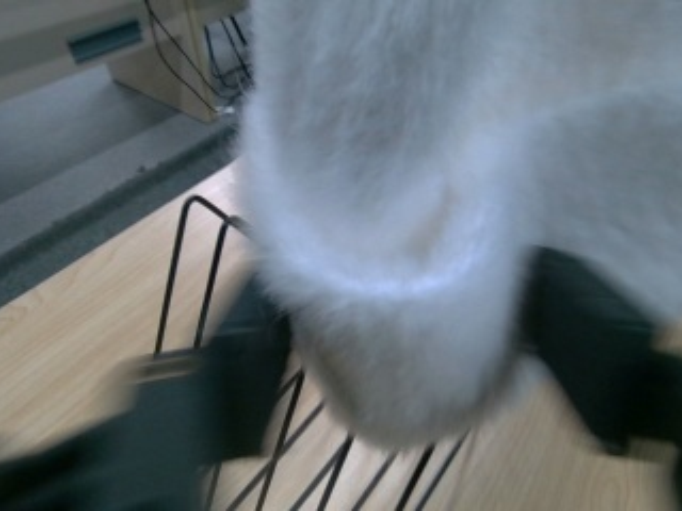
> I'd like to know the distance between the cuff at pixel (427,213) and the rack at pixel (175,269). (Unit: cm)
38.7
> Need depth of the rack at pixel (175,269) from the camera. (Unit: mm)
434
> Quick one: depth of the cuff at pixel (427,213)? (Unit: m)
0.085
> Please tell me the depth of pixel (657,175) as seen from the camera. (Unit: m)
0.084
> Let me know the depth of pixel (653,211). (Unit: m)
0.086
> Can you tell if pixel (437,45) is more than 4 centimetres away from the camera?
Yes.
